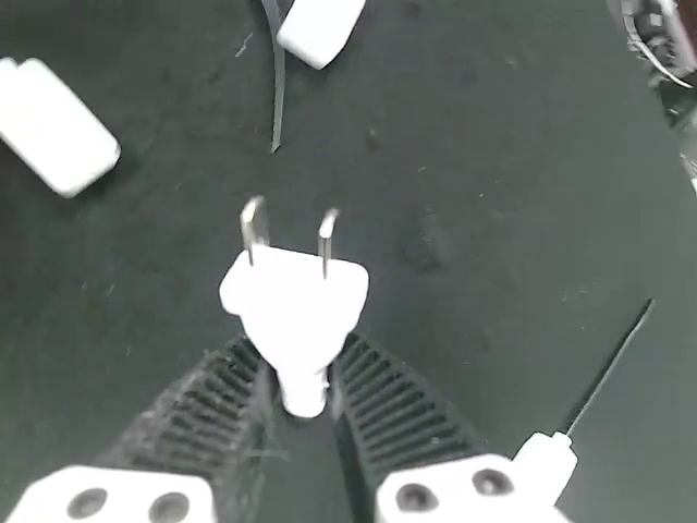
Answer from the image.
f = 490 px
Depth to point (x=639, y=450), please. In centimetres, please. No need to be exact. Around 37 cm.
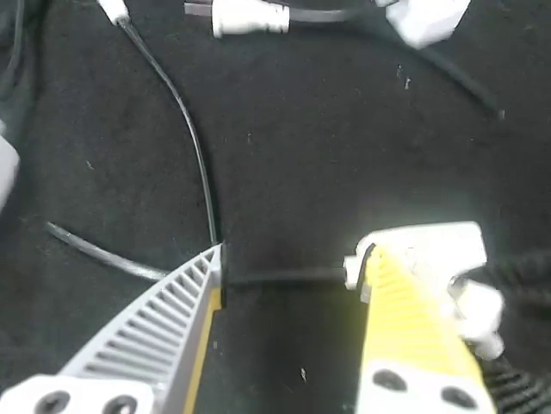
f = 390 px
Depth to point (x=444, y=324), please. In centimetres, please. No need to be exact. Around 9 cm.
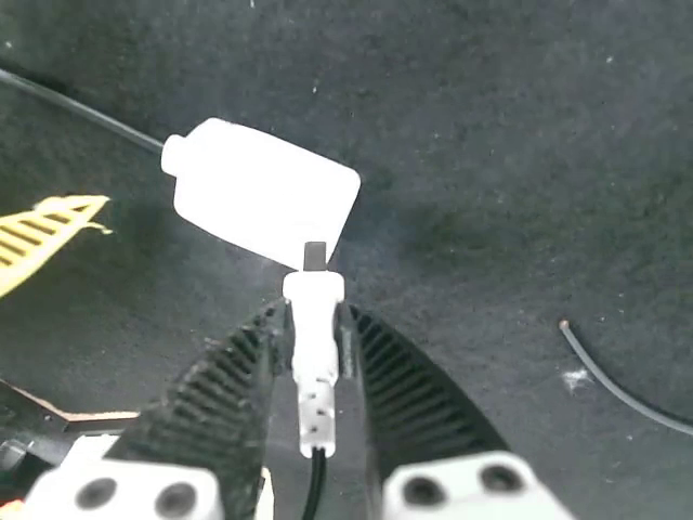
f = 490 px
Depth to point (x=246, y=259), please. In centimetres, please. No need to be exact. Around 17 cm.
